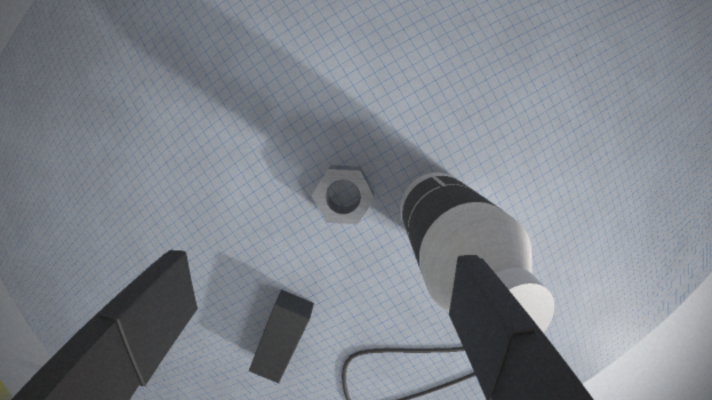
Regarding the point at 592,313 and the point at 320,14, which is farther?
the point at 592,313

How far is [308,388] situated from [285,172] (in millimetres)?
220

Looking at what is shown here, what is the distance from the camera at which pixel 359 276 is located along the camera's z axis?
26.8cm

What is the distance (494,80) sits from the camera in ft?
0.75

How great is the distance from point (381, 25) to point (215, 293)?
10.38 inches

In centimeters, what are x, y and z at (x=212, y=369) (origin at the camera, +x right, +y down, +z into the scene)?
(-15.3, 18.1, 30.1)

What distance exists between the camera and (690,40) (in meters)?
0.20

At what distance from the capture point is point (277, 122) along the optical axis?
24.0cm

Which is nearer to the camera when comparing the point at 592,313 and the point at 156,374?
the point at 592,313

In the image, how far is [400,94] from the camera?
23.3 cm

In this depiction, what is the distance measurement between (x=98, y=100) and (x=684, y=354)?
3.11m

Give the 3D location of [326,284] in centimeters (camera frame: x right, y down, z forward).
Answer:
(-2.5, 7.0, 27.1)

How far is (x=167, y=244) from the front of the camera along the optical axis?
266 millimetres

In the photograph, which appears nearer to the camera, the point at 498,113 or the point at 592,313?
the point at 498,113

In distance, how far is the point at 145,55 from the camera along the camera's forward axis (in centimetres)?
22.6

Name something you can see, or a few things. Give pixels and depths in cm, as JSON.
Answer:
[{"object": "bottle", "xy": [469, 230], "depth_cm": 13.7}, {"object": "nut", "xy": [343, 212], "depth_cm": 24.0}, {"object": "block", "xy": [281, 336], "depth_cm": 25.6}]

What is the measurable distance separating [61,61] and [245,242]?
0.28 m

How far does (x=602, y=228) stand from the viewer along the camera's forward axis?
0.26 metres
